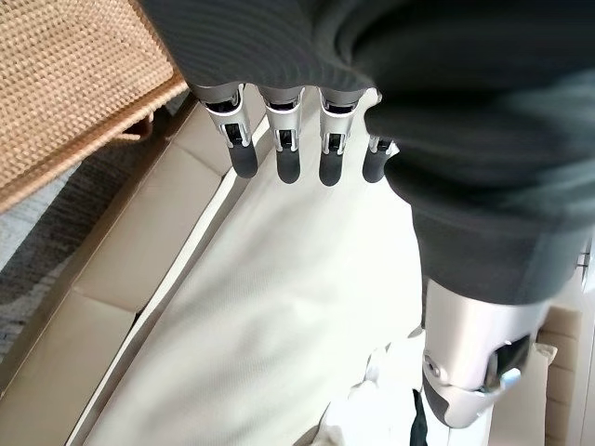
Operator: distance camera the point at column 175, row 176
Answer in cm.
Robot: Close to 42.9 centimetres.
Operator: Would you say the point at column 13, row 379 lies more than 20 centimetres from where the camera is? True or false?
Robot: true
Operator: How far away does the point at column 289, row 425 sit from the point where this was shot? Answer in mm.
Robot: About 353 millimetres.
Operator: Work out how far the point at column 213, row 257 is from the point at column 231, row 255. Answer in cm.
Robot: Around 2.9 centimetres.
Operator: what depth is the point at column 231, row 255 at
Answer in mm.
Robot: Maybe 397 millimetres.
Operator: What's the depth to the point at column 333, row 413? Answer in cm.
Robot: About 37.6 centimetres.
